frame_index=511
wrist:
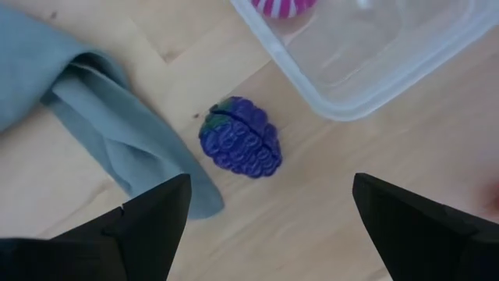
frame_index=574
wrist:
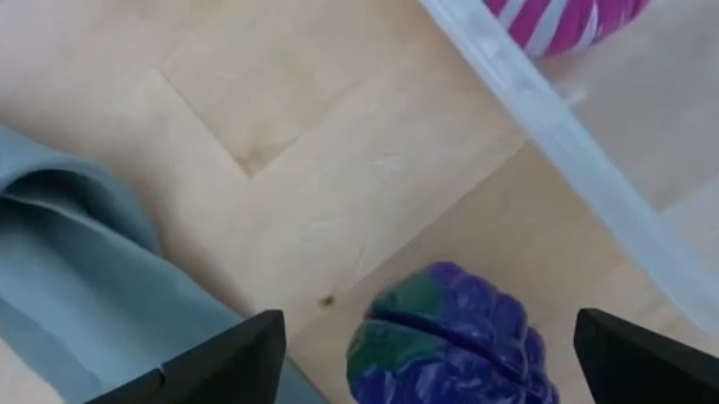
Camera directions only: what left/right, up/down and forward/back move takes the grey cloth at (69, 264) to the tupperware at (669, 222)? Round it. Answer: 18 centimeters right, 1 centimeter up, 1 centimeter forward.
